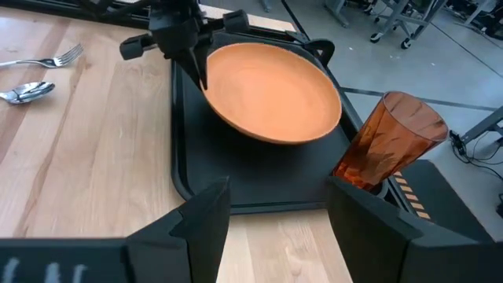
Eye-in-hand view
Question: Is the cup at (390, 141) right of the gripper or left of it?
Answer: Should be right.

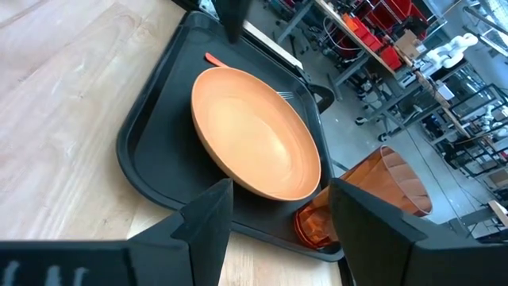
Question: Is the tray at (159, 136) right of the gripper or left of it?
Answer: Should be left.

